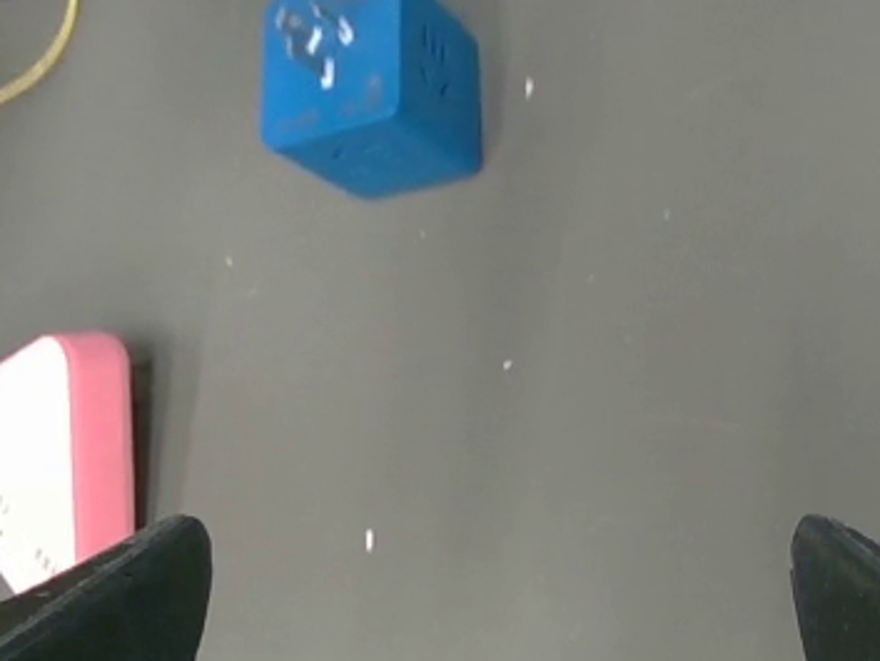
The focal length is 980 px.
> If this image were a map with north pointing up, which of the blue cube socket or the pink triangular socket block at x=28, y=455 would lie further north?
the blue cube socket
> If the blue cube socket is nudged a bit to the right in the camera view, does the horizontal gap between it and the pink triangular socket block at x=28, y=455 shrink?
no
> If a pointer moved straight across the picture from right to left, would it pass the pink triangular socket block at x=28, y=455 before the blue cube socket?
no
